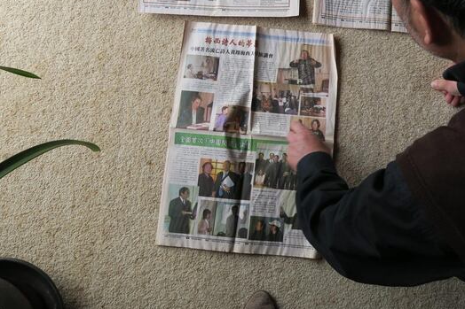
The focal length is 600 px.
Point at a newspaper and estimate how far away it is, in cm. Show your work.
Pixel: (243, 136)
Endpoints: (215, 250), (268, 30)
Apparent size = √((268 - 215)² + (250 - 30)²) = 226 px
True size ≈ 54.0 cm
Distance = focal length × true size / apparent size = 600 × 54.0 / 226 = 143.4 cm
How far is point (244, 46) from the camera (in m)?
1.479
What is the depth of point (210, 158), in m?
1.421
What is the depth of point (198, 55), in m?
1.473
